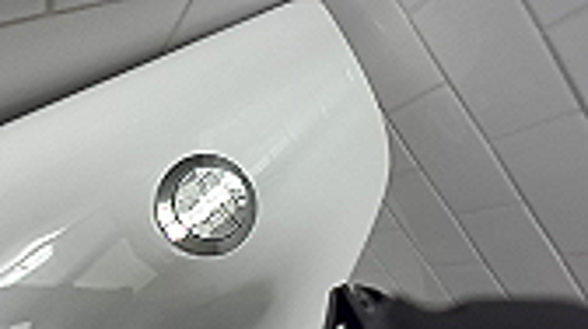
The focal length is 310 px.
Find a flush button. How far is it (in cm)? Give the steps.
Position in the image: (204, 204)
Edges: (155, 204), (253, 204)
Size in the image = 253 − 155 = 98 px
Real size ≈ 5.5 cm
Distance from the camera = focal length × real size / size in the image = 310 × 5.5 / 98 = 17.4 cm
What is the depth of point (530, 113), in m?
0.285
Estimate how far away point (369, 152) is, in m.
0.280
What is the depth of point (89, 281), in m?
0.135
